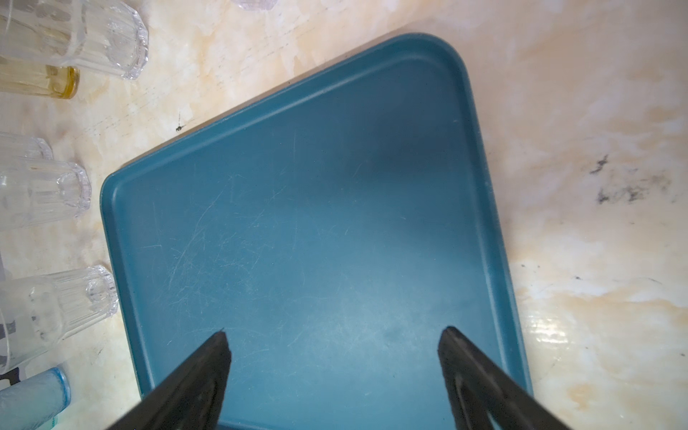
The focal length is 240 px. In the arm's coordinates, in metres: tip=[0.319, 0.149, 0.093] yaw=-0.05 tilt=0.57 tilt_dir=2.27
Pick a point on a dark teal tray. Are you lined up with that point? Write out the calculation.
Dark teal tray: pixel (304, 230)
Going straight down, the gripper lands at: (383, 279)
Offset right in the image ≈ -0.063 m
Offset up in the image ≈ 0.029 m
Image right, in the arm's axes = (cos(yaw), sin(yaw)) = (cos(-0.05), sin(-0.05)) = (0.999, -0.050)
Image up, in the arm's axes = (-sin(yaw), cos(yaw)) = (0.050, 0.999)
Move = offset right · image right + offset up · image up = -0.063 · (0.999, -0.050) + 0.029 · (0.050, 0.999) = (-0.061, 0.032) m
Goal = tip + move = (0.319, 0.149) + (-0.061, 0.032) = (0.258, 0.181) m
Length of the move = √((-0.061)² + 0.032²) = 0.069 m
Lined up (within 0.02 m)? 0.069 ≥ 0.02, so no
